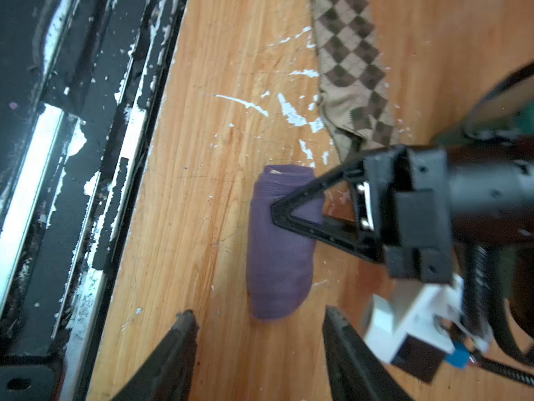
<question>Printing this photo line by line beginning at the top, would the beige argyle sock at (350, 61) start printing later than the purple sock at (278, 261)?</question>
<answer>no</answer>
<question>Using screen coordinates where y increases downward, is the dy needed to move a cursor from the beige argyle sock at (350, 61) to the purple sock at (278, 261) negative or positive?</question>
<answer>positive</answer>
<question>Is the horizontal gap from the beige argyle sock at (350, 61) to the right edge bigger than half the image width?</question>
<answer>no</answer>
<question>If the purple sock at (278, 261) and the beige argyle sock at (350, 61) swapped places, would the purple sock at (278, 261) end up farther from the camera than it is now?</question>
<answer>yes</answer>
